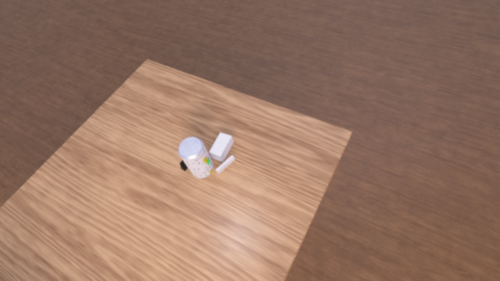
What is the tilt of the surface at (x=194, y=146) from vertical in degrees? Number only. 90
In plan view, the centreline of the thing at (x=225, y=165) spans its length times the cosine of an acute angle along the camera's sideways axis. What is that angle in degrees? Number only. 44
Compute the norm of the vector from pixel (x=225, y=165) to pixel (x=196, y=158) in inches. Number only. 5
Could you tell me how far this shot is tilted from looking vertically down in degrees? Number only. 33
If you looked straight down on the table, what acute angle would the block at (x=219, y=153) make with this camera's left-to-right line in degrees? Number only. 66
